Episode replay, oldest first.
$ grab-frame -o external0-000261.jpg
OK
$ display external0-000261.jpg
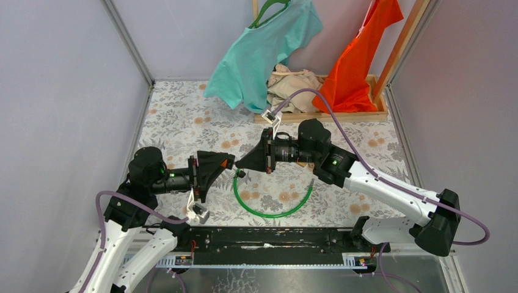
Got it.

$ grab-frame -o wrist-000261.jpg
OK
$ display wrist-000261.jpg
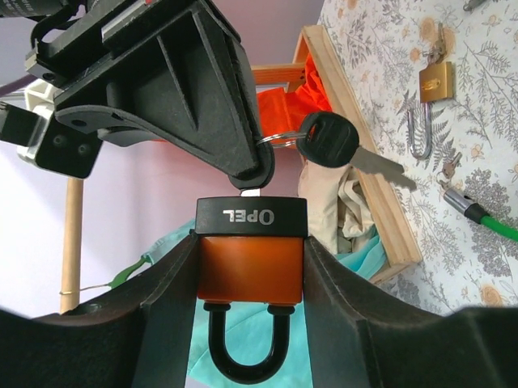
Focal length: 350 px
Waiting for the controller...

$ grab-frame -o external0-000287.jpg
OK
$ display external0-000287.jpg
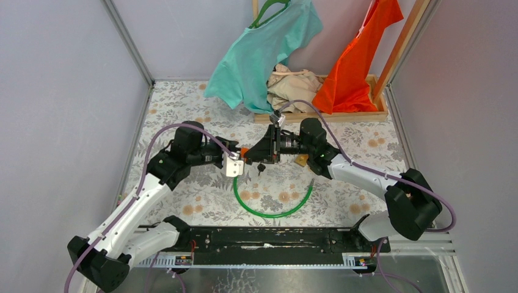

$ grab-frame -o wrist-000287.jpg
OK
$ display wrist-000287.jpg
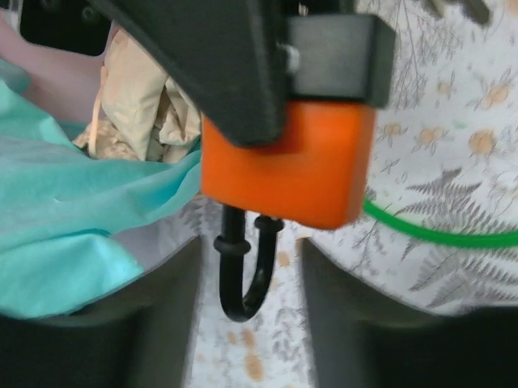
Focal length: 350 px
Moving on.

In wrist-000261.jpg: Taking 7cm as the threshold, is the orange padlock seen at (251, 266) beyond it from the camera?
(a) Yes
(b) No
(a)
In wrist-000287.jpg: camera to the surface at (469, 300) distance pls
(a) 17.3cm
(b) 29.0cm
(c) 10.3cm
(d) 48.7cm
(b)
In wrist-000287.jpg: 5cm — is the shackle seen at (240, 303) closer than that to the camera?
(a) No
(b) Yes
(a)
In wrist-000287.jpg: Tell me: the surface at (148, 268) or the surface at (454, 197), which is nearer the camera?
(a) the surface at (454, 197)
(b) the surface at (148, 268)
(a)
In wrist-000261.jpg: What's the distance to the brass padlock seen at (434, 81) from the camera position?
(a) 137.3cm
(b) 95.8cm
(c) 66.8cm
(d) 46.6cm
(d)
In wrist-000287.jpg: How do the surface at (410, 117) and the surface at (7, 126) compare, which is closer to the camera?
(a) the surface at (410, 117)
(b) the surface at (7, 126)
(a)
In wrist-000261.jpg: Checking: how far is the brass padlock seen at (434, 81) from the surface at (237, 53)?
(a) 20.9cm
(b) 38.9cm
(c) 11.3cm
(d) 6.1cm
(b)
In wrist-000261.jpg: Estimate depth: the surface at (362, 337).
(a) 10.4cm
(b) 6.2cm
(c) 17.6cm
(b)
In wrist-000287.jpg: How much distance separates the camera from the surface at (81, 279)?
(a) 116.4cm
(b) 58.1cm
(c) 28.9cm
(c)
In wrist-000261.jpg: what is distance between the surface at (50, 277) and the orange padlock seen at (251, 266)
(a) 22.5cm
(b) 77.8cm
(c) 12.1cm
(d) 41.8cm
(b)
